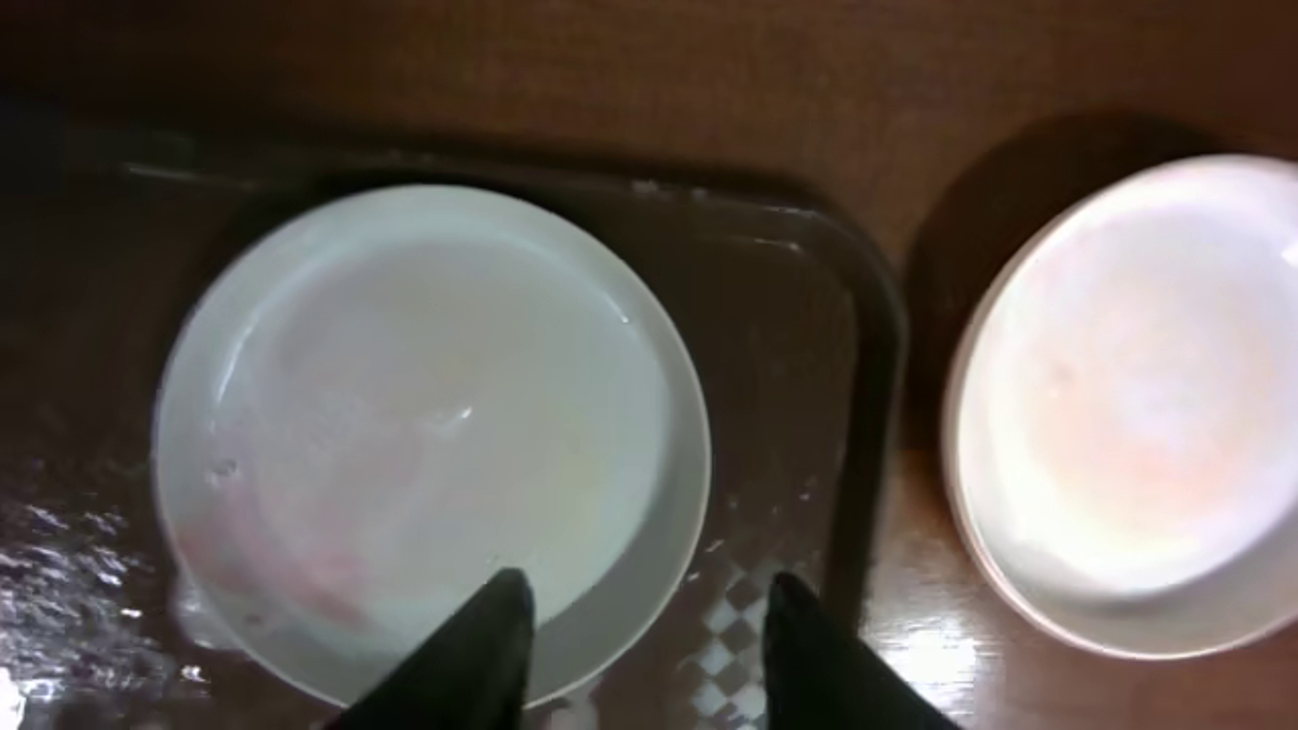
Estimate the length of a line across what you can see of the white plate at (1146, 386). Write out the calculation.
Physical size ≈ 18.1 cm
Edges: (1119, 181), (1119, 655)
Size in pixels = 655 − 181 = 474 px
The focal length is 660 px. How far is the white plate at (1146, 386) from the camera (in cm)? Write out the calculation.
Distance from the camera = focal length × physical size / size in pixels = 660 × 18.1 / 474 = 25.2 cm
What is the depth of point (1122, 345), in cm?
26.4
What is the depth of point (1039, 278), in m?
0.248
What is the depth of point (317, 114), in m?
0.238
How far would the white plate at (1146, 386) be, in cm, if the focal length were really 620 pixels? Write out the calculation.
Distance from the camera = focal length × physical size / size in pixels = 620 × 18.1 / 474 = 23.7 cm
